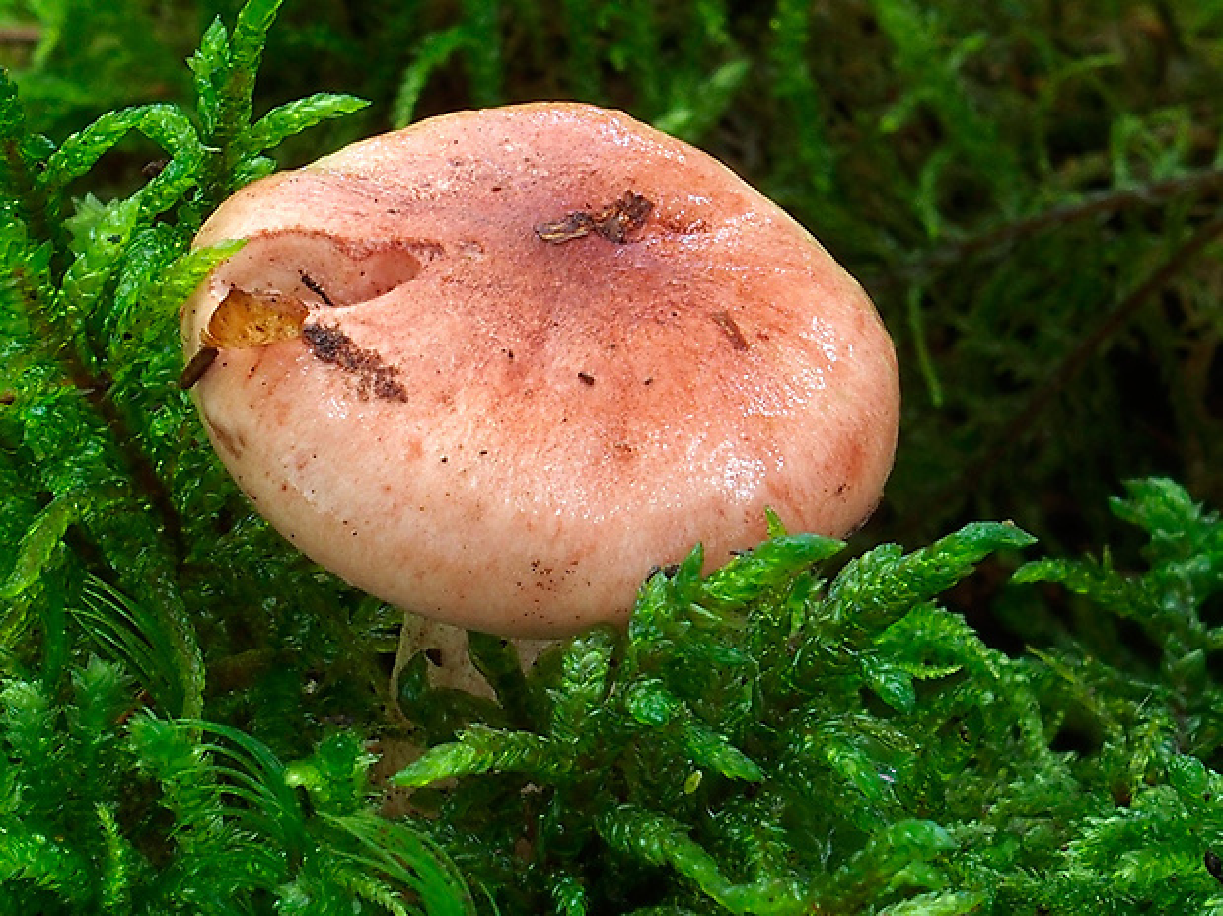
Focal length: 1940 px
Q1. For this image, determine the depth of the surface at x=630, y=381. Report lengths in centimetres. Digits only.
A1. 14.1

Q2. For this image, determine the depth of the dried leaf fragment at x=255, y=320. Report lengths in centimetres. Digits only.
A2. 14.3

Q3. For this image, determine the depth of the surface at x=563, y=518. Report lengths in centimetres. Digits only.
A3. 13.5

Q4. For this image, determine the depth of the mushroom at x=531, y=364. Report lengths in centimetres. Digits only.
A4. 14.1

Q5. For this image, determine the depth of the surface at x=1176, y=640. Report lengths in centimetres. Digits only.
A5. 17.9

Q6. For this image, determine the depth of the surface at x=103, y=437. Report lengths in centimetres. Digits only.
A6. 14.9

